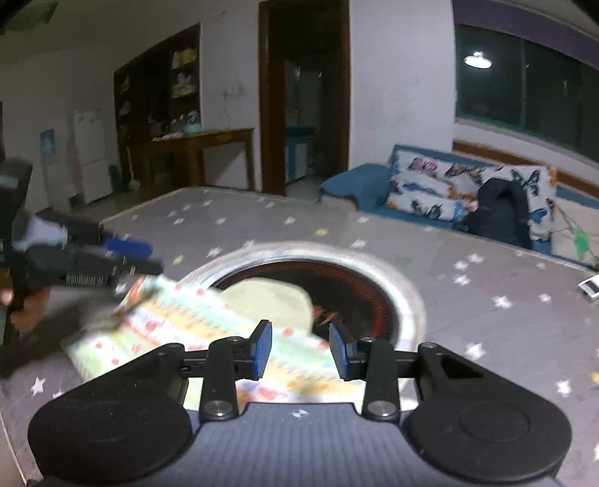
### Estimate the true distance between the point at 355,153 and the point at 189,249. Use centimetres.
187.4 centimetres

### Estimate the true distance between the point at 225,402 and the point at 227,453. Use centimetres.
1.7 centimetres

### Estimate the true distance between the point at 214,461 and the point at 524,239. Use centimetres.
156.1 centimetres

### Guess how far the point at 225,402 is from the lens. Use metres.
0.058 metres

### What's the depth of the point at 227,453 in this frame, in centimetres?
4.2 centimetres

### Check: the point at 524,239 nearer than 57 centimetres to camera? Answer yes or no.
no

